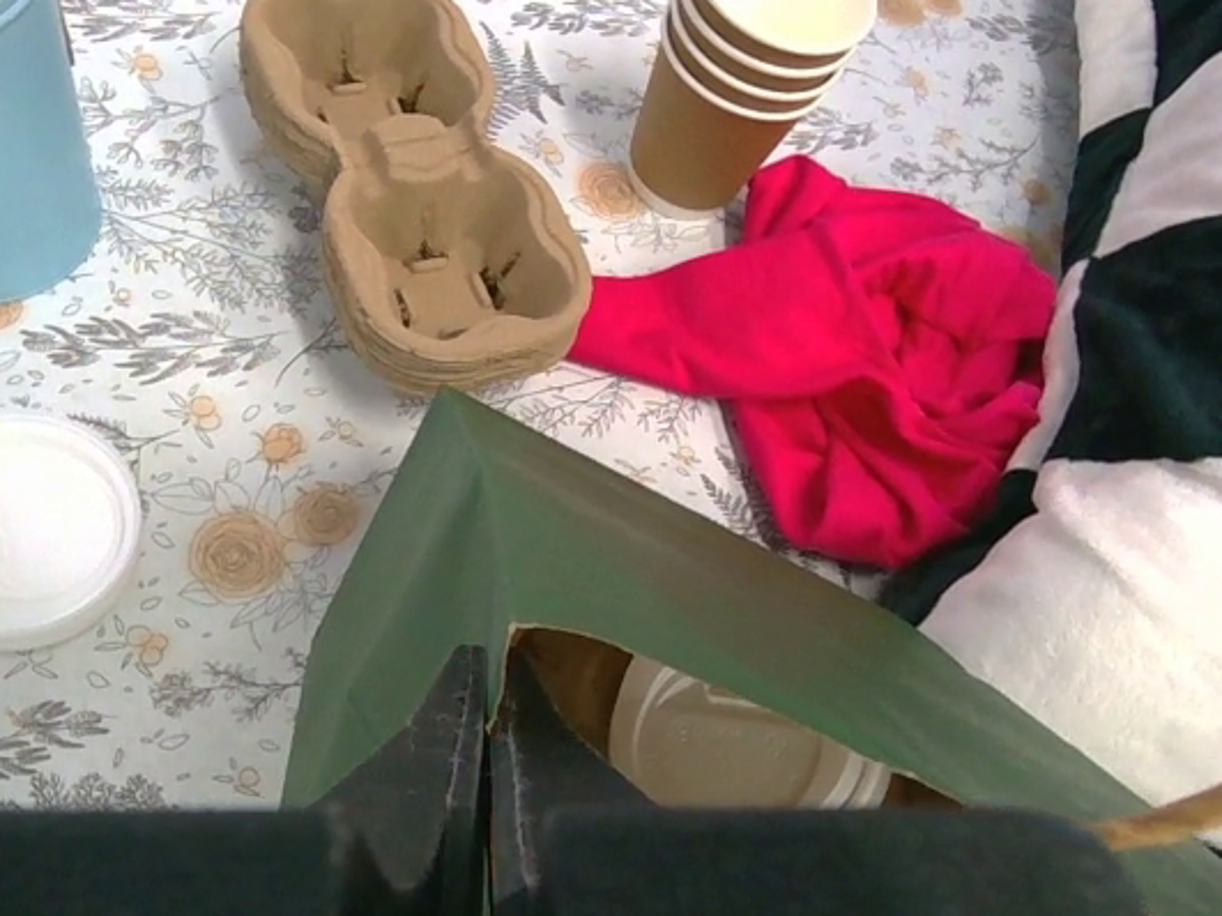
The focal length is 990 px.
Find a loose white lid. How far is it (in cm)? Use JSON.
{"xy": [10, 528], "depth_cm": 37.4}
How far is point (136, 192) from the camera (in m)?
0.475
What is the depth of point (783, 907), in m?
0.032
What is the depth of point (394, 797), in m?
0.087
